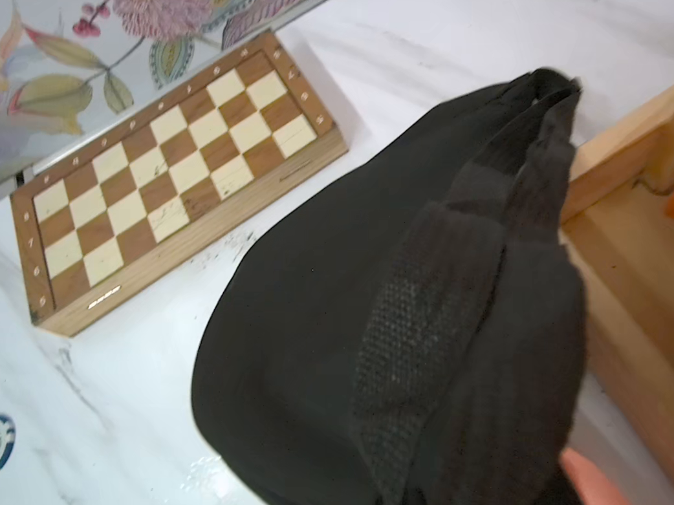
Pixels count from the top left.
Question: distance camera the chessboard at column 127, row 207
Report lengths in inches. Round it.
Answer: 12 in.

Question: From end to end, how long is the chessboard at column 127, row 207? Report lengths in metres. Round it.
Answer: 0.24 m.

